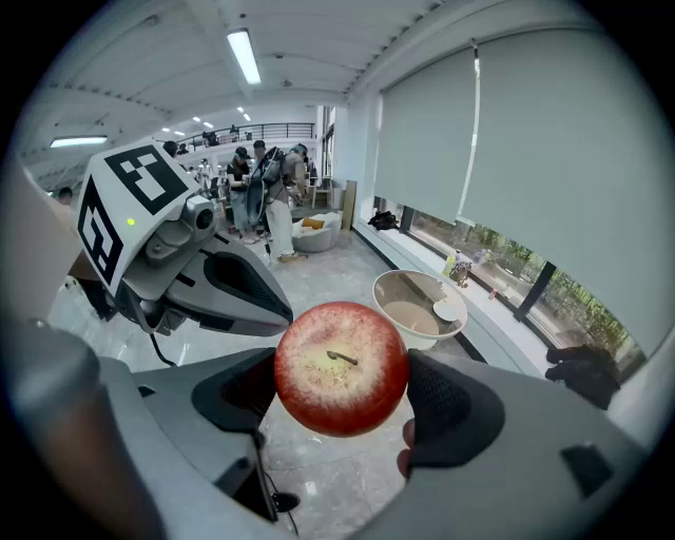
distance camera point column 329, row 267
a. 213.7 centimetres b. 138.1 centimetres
a. 213.7 centimetres
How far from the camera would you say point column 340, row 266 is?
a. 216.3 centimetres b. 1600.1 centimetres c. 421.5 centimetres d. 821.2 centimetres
a. 216.3 centimetres
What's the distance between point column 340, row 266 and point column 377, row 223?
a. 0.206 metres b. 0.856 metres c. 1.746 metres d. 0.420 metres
b. 0.856 metres
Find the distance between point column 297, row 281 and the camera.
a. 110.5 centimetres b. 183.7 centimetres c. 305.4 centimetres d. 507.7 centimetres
b. 183.7 centimetres
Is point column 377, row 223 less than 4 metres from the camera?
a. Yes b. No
a. Yes
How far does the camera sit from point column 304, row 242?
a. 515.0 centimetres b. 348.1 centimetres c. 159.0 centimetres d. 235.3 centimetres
d. 235.3 centimetres
